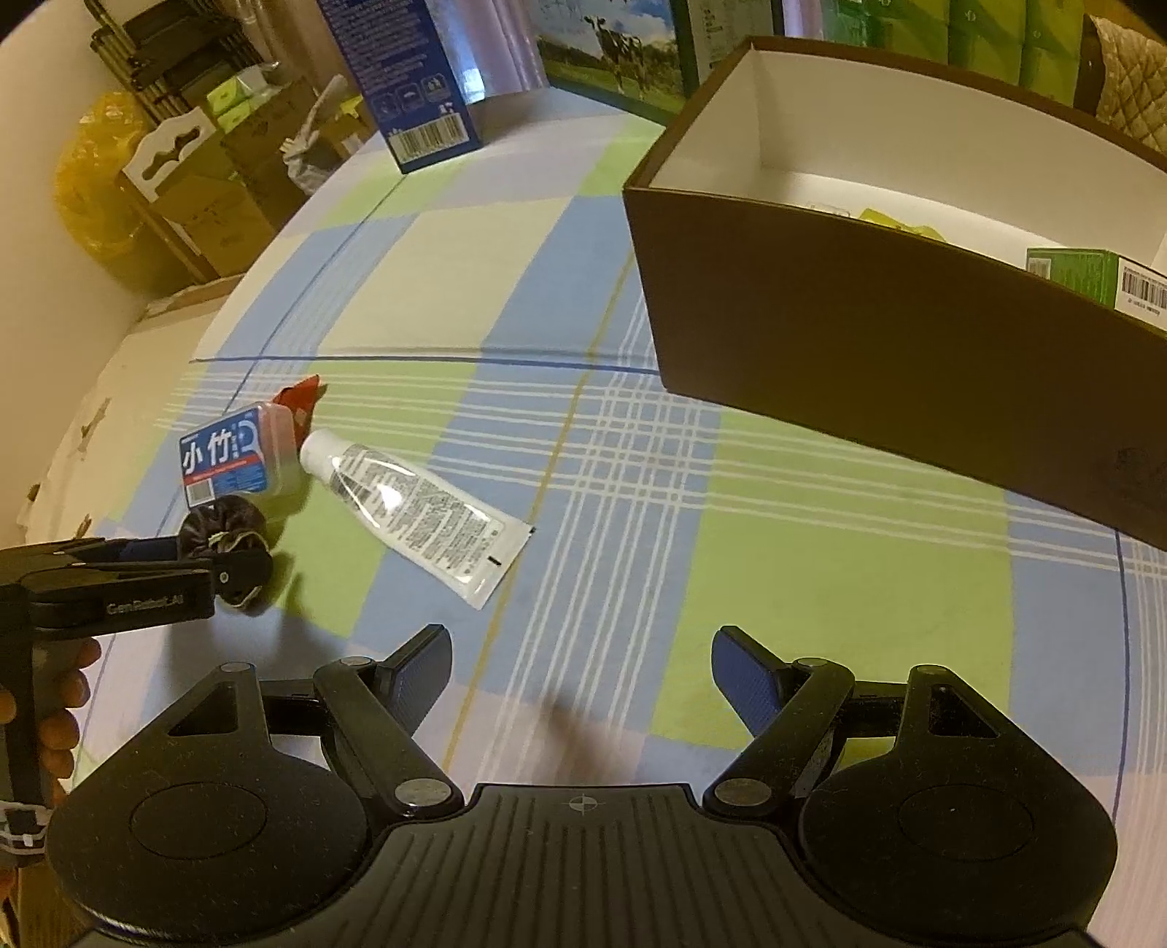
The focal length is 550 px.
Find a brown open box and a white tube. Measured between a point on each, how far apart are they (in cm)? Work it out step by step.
Brown open box: at (897, 342), depth ≈ 17.1 cm
White tube: at (419, 510), depth ≈ 26.0 cm
Offset in the image plane ≈ 20.5 cm
Depth offset = 26.0 - 17.1 = 8.9 cm
Distance = sqrt(offset in the image plane^2 + depth offset^2) = sqrt(20.5^2 + 8.9^2) = 22.3 cm
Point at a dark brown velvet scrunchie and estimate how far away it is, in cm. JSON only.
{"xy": [225, 526], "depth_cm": 25.9}
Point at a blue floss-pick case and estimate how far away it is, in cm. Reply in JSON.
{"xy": [233, 455], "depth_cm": 27.1}
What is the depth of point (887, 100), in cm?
24.8
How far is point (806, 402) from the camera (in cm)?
22.9
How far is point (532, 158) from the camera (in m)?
0.430
